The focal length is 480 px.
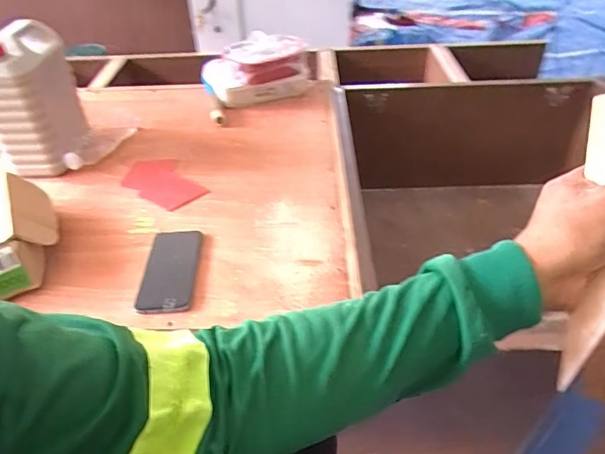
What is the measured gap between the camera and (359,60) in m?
1.28

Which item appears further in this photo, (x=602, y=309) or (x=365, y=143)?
(x=365, y=143)

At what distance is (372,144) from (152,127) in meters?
0.55

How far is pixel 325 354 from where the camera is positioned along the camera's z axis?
1.087 ft

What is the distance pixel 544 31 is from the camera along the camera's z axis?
2048 mm

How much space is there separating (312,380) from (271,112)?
803mm

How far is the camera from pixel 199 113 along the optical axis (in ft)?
3.26

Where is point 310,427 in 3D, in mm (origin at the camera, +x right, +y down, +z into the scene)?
(5, 139, 333)

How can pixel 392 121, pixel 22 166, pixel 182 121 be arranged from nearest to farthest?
pixel 22 166 → pixel 182 121 → pixel 392 121

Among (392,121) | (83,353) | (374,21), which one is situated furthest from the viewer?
(374,21)

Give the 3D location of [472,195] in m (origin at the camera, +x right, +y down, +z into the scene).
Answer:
(0.454, -0.083, 1.286)

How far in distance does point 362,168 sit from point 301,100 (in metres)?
0.32

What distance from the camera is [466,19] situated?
7.095ft

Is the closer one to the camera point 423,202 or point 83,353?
point 83,353

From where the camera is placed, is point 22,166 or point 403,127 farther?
point 403,127

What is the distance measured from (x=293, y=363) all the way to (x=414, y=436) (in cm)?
50.7

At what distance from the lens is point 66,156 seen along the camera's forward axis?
0.84 meters

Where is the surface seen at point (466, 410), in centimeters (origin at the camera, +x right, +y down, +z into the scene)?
(24.2, 27.1, 71.0)

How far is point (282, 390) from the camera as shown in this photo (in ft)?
1.06

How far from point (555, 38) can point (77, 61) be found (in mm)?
1872

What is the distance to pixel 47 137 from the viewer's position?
0.83 meters

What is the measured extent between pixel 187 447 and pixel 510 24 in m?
2.33

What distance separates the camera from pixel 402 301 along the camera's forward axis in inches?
13.64
